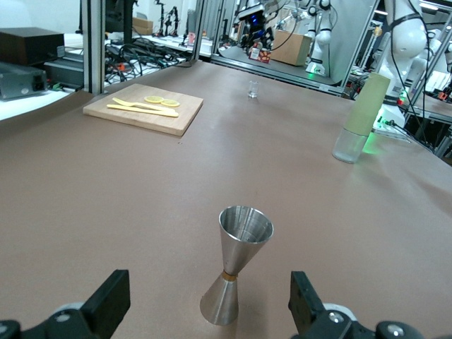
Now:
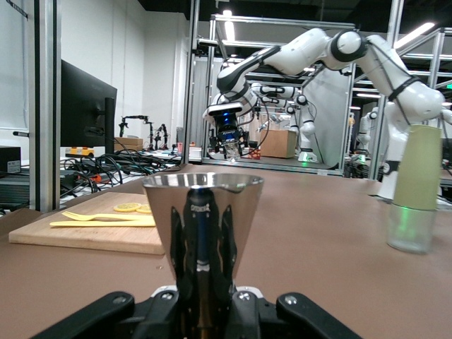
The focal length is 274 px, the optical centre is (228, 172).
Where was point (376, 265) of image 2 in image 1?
[314, 164]
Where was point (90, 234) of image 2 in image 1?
[134, 116]
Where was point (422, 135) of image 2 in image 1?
[374, 83]
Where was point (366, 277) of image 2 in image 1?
[303, 168]
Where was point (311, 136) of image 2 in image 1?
[325, 47]
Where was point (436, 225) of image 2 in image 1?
[380, 148]
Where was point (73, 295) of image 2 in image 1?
[134, 149]
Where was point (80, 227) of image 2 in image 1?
[126, 110]
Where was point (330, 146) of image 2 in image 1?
[340, 61]
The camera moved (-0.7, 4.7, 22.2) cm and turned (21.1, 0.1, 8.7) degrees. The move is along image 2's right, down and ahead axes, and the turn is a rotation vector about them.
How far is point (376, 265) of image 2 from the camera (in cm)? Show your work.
Match in image 1: (314, 164)
Lens distortion: small
Corrected for the turn = (314, 164) rotated by (-21.1, -0.1, -8.7) degrees = (323, 254)
Disparity in x = 323 - 376 = -53 px
Pixels from centre = 323 - 228 = 95 px
Depth = (focal length * move right - pixels from centre * move ahead) / disparity = (274 * (-0.7) - 95 * 22.2) / (-53) = (-191.8 - 2109) / (-53) = -2300.8 / (-53) = 43.4 cm
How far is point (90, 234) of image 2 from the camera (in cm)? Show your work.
Match in image 1: (134, 116)
Lens distortion: small
Corrected for the turn = (134, 116) rotated by (-21.1, -0.1, -8.7) degrees = (134, 233)
Disparity in x = 134 - 90 = 44 px
Pixels from centre = 134 - 228 = -94 px
Depth = (focal length * move right - pixels from centre * move ahead) / disparity = (274 * (-0.7) - (-94) * 22.2) / 44 = (-191.8 - (-2086.8)) / 44 = 1895 / 44 = 43.1 cm
